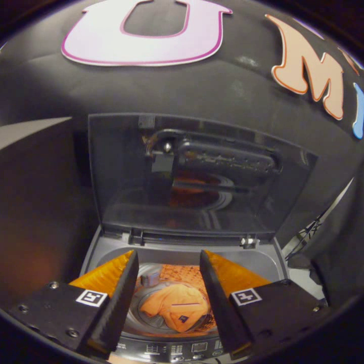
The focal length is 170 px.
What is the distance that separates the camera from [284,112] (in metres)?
0.255

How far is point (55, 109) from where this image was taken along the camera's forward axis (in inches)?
7.35

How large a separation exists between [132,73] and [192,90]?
9.5 cm

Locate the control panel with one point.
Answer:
[175,348]

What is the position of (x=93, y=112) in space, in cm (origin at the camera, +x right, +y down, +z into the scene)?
(-13.5, -12.6, 20.9)

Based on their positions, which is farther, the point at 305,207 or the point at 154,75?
the point at 305,207

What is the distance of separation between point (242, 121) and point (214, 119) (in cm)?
5.4

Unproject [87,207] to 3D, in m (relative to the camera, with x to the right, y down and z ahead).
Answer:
(-0.175, 0.054, 0.270)

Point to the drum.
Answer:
[149, 275]

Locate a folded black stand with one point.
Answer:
(309,232)

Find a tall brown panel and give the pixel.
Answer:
(8,222)

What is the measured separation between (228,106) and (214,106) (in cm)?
2.5

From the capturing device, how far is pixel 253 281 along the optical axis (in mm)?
81

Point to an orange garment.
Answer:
[177,306]

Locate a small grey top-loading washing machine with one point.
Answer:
(260, 262)

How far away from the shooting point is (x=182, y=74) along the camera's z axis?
0.200 metres

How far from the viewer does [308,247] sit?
1.133 meters

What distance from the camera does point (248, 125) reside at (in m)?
0.266

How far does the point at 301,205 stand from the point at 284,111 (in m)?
0.379

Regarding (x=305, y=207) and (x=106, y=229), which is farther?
(x=305, y=207)

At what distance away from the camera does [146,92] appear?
209 millimetres

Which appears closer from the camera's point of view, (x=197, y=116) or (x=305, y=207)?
(x=197, y=116)

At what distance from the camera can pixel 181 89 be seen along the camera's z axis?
0.215 meters
